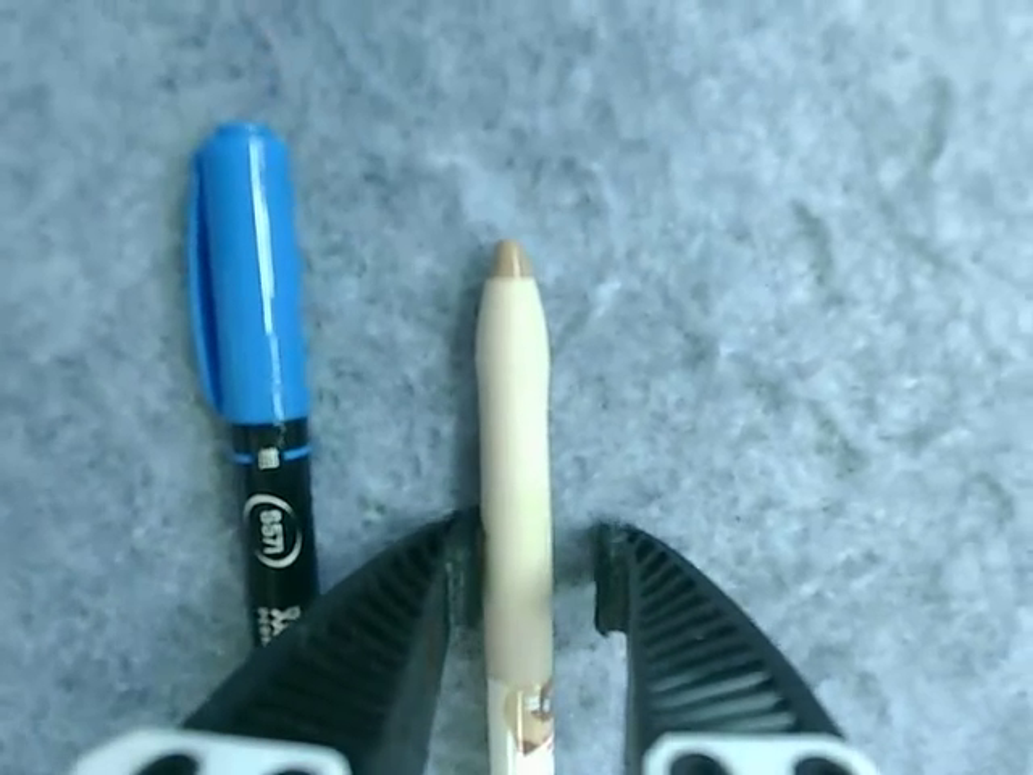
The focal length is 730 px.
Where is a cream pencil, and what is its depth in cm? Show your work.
Position in the image: (514, 406)
Opposite edges: (479, 508), (550, 507)
Apparent size = √((550 - 479)² + (508 - 507)²) = 71 px
Real size ≈ 1.2 cm
Depth = focal length × real size / apparent size = 730 × 1.2 / 71 = 12.3 cm
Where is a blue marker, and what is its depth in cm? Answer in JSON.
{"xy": [250, 275], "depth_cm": 10.7}
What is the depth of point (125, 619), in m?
0.123
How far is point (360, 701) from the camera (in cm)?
8.5
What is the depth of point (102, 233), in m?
0.112
